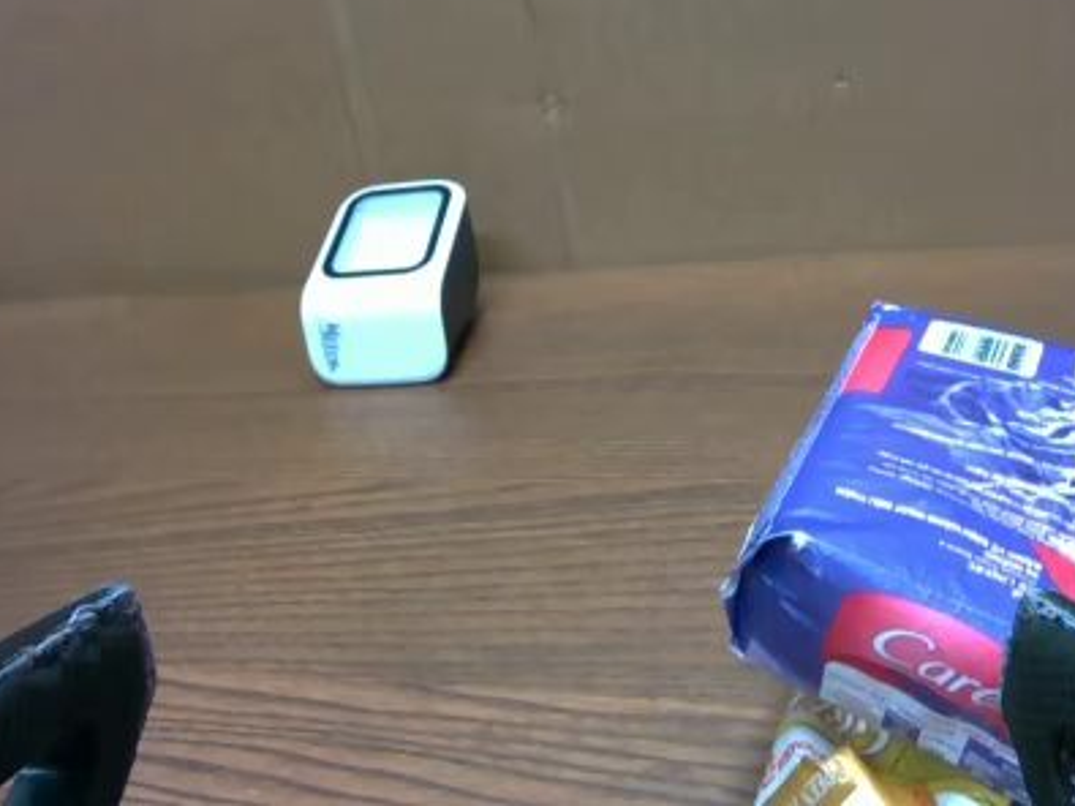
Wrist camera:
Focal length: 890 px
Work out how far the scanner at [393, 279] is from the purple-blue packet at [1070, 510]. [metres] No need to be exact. 0.39 metres
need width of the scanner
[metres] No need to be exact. 0.11 metres
